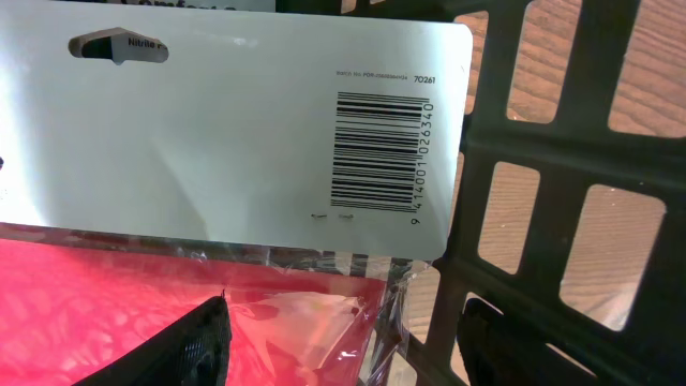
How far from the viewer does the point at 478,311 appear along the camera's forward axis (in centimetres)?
8.4

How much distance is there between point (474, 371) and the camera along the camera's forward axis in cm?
8.5

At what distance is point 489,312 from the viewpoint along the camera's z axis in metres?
0.08

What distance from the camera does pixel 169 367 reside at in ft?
0.21

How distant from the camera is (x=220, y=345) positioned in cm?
8.9

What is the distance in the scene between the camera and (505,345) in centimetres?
7.0

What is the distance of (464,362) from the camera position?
9.1cm

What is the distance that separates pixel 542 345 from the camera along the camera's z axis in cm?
6.6
